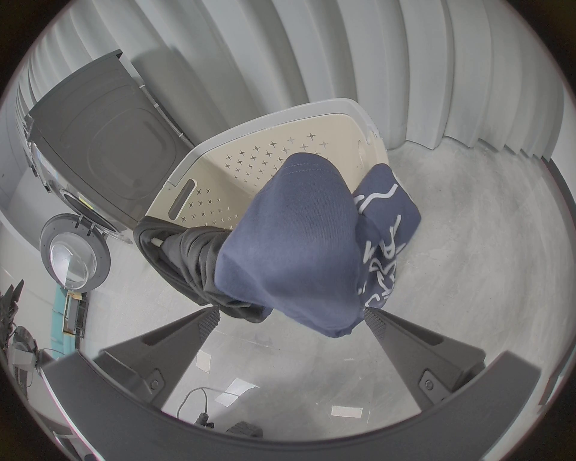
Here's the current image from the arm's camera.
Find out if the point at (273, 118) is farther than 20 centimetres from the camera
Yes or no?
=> yes
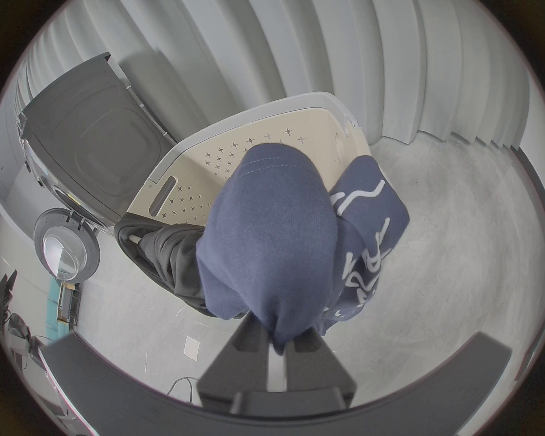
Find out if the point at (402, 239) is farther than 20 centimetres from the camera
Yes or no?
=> yes
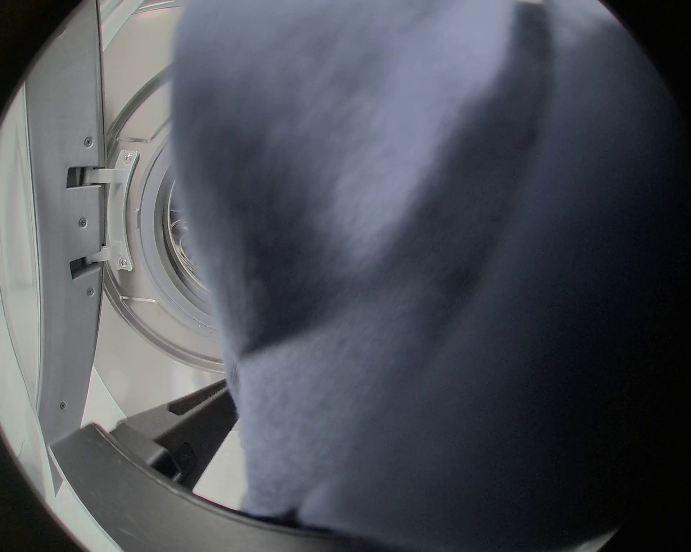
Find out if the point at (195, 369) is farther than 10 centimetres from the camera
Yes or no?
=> yes
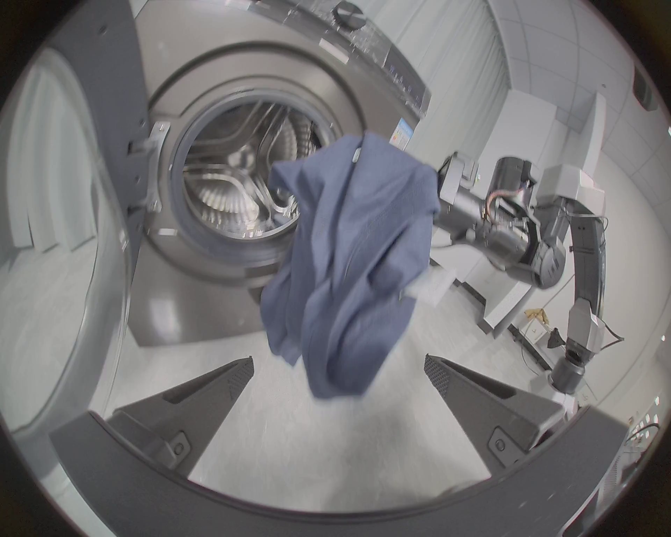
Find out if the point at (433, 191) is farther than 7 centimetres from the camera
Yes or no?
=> yes
